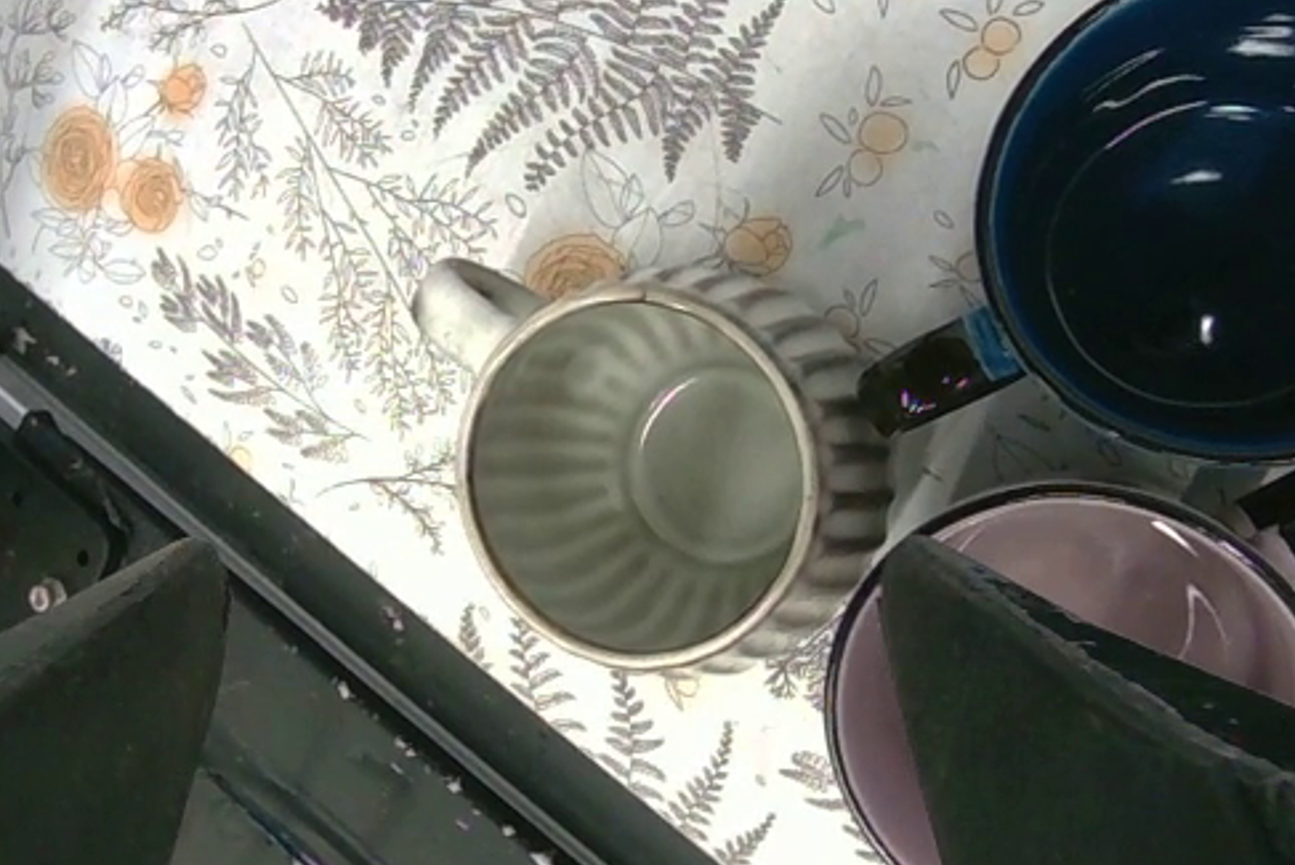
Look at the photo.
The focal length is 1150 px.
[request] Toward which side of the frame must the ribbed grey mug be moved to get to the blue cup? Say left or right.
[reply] right
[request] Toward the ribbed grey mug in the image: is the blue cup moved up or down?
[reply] down
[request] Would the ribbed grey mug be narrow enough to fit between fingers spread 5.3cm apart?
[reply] no
